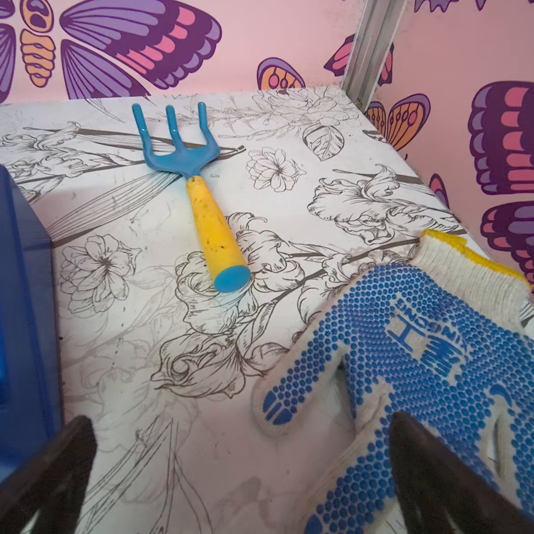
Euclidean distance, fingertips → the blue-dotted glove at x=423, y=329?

about 5.9 in

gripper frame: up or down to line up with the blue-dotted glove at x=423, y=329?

down

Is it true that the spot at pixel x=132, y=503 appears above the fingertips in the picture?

no

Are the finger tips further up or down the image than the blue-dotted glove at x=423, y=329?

down

